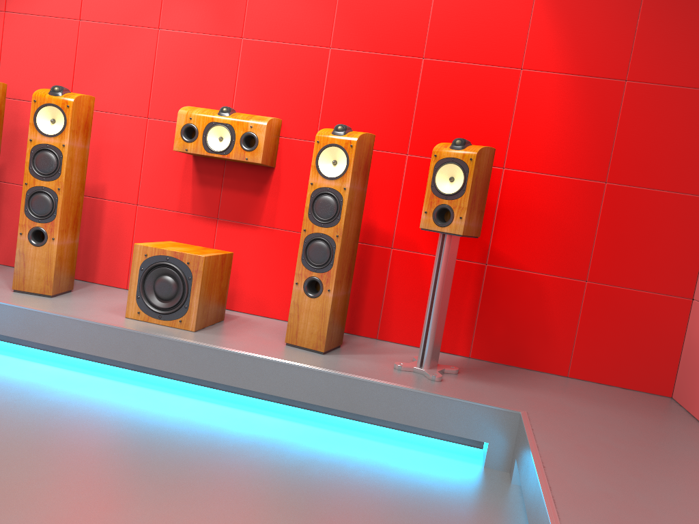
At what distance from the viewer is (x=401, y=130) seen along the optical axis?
3179 millimetres

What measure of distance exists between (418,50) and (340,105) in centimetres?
49

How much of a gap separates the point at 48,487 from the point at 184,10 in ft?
8.55

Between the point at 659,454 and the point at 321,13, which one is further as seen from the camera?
the point at 321,13

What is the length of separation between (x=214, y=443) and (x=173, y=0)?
2464mm

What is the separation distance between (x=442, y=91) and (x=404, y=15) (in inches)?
17.4

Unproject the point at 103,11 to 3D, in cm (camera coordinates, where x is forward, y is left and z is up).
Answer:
(346, 141, 143)

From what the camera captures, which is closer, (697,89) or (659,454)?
(659,454)

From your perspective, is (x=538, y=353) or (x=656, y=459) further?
(x=538, y=353)

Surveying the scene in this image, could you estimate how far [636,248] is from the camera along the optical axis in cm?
299

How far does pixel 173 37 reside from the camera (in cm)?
339

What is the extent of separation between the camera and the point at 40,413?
2265 mm

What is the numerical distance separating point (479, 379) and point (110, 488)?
5.38 ft

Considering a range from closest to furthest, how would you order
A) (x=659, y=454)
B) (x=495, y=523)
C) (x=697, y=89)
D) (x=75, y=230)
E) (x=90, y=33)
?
1. (x=495, y=523)
2. (x=659, y=454)
3. (x=697, y=89)
4. (x=75, y=230)
5. (x=90, y=33)

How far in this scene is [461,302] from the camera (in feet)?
10.4

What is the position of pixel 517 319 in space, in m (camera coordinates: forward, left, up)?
(3.12, -0.87, -0.30)

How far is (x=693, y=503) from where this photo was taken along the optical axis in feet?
5.78

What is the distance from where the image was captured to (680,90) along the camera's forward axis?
291 centimetres

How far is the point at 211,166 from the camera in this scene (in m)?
3.39

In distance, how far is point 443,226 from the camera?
2.62 metres

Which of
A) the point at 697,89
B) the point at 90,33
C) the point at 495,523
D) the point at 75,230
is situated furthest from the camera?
the point at 90,33

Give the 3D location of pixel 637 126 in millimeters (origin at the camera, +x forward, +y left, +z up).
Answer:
(2954, -1407, 661)

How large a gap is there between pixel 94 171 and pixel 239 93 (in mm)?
989
